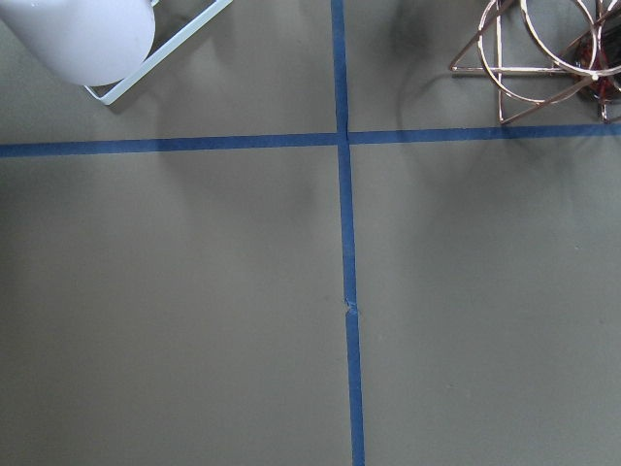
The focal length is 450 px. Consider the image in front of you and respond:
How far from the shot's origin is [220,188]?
1.176 feet

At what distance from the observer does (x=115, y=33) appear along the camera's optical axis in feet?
0.800

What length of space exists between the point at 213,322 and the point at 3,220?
0.595 ft

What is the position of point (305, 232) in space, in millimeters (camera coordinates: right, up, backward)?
(-5, 2, -362)

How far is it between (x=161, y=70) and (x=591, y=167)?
0.358 meters

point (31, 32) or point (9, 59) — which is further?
point (9, 59)

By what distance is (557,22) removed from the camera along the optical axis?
37.2 cm

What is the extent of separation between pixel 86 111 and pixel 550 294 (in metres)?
0.401

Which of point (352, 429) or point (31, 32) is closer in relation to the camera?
point (31, 32)

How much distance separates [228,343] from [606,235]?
1.061ft

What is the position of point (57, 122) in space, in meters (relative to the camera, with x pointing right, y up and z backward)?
(-0.198, 0.088, -0.352)

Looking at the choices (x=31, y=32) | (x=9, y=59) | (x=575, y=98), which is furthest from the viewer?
(x=575, y=98)

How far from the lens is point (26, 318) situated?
0.351 metres

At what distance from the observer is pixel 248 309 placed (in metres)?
0.360

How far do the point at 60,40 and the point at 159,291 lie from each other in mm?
192

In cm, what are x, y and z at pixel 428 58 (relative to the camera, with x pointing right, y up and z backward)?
(9.5, 14.4, -36.6)

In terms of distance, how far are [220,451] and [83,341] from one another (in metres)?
0.139

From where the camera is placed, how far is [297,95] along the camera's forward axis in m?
0.361

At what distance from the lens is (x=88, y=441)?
35.4cm

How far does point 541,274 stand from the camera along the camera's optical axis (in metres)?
0.371

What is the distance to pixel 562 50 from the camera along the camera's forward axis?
372mm

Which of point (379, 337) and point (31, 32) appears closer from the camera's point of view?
point (31, 32)

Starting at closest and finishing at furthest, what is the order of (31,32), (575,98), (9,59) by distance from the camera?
(31,32), (9,59), (575,98)
